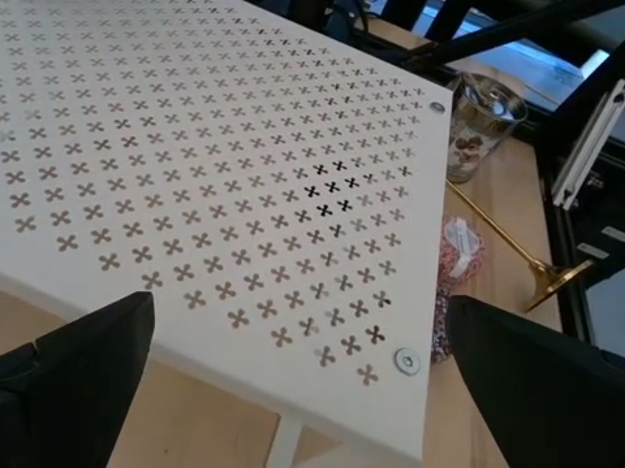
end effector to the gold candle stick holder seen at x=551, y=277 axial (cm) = 23.4
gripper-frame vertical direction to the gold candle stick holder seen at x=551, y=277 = down
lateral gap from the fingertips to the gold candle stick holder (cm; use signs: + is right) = 24.3
